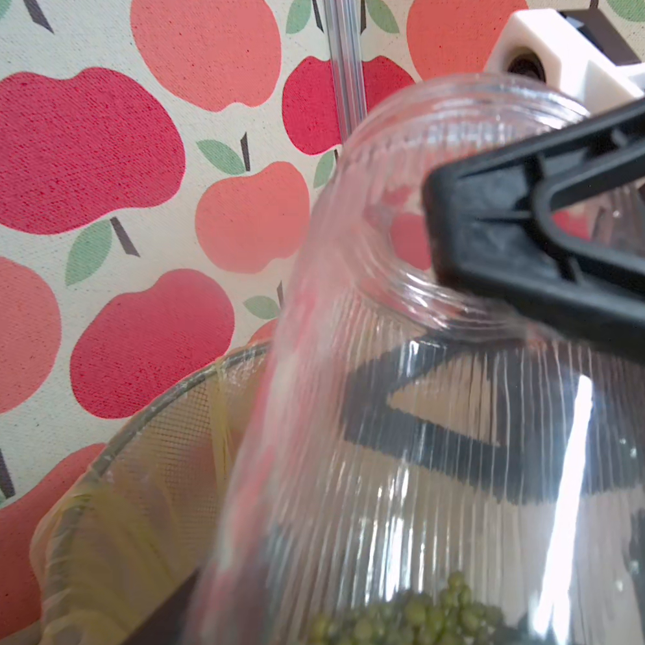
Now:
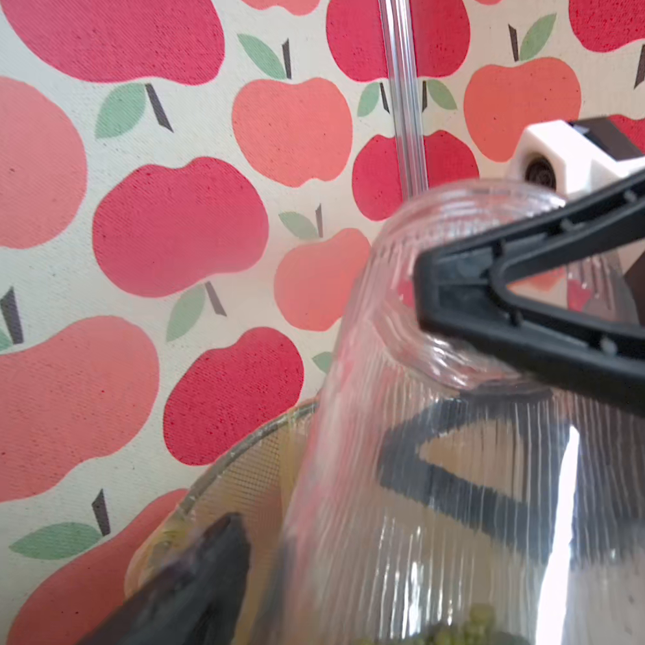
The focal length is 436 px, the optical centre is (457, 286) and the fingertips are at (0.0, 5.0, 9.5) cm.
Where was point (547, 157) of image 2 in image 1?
[538, 53]
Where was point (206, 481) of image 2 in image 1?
[123, 439]
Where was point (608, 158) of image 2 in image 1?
[607, 61]
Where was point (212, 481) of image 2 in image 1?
[130, 439]
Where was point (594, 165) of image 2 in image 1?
[591, 69]
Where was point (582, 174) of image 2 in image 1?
[576, 79]
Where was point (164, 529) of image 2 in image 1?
[75, 493]
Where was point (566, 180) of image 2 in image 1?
[560, 84]
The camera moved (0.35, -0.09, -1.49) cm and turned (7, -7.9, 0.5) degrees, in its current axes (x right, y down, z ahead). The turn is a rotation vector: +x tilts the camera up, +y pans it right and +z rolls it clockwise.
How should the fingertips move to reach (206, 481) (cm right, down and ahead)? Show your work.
Match in image 1: (123, 439)
Lens distortion: small
Without the rotation = (123, 439) rotated by (-7, 7.9, -0.5) degrees = (198, 487)
Disparity in x = 198 − 206 = -8 px, too small to triangulate
Depth by eye ≈ 29.0 cm
Right of the camera ≈ -16.7 cm
Down from the camera ≈ 12.2 cm
Offset = (right, down, depth) − fingertips = (-16.7, 12.2, 29.0) − (0.0, 5.0, 9.5) = (-16.7, 7.2, 19.5) cm
Between the fingers? no
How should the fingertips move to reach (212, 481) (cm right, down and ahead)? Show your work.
Match in image 1: (130, 439)
Lens distortion: small
Without the rotation = (130, 439) rotated by (-7, 7.9, -0.5) degrees = (204, 488)
Disparity in x = 204 − 212 = -8 px, too small to triangulate
Depth by eye ≈ 29.4 cm
Right of the camera ≈ -16.5 cm
Down from the camera ≈ 12.4 cm
Offset = (right, down, depth) − fingertips = (-16.5, 12.4, 29.4) − (0.0, 5.0, 9.5) = (-16.5, 7.4, 19.9) cm
Between the fingers? no
